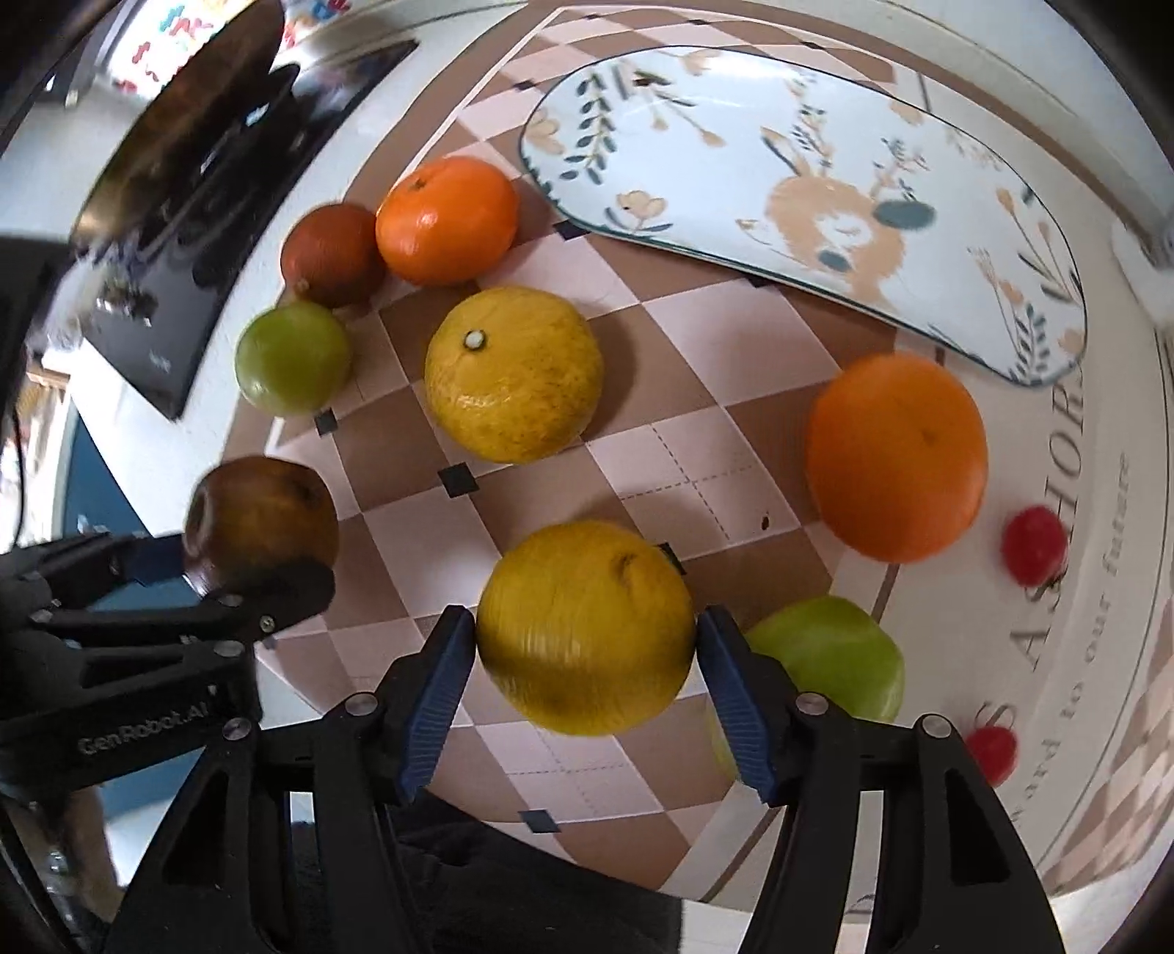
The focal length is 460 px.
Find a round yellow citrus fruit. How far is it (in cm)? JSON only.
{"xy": [585, 624], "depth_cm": 9.9}
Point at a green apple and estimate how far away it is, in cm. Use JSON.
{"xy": [830, 654], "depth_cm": 9.6}
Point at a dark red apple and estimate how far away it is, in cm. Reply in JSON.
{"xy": [261, 518], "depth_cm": 12.5}
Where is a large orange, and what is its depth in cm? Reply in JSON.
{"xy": [896, 456], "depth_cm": 9.7}
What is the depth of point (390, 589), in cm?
17.6
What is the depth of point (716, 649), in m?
0.096
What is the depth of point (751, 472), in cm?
15.1
